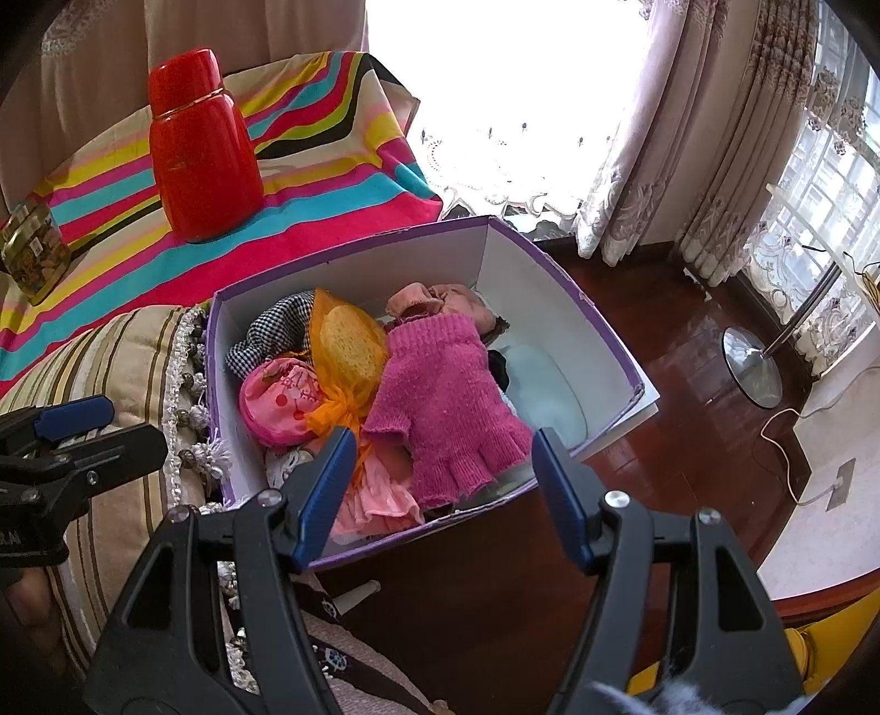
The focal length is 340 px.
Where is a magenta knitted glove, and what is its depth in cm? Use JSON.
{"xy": [438, 403], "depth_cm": 23.7}
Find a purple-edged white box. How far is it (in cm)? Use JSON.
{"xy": [576, 380], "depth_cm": 29.8}
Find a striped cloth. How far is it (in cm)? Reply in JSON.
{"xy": [325, 117], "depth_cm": 48.5}
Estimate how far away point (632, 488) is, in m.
0.80
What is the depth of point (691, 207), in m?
1.16
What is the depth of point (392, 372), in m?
0.24
